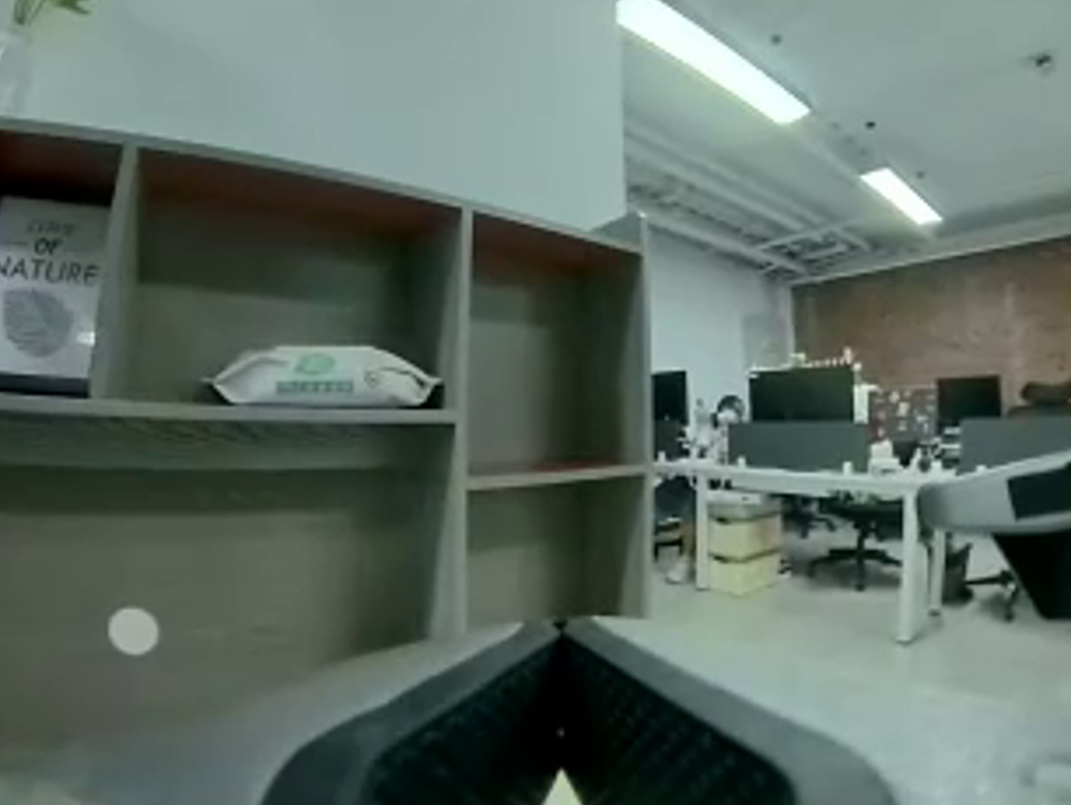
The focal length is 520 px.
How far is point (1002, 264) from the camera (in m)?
4.097
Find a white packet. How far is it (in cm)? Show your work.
Position in the image: (323, 372)
Edges: (215, 376), (432, 376)
Size in pixels = 432 - 215 = 217 px
True size ~ 19.9 cm
Distance from the camera = focal length * true size / size in pixels = 520 * 19.9 / 217 = 47.7 cm
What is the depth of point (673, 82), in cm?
274.2
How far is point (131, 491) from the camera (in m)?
0.427
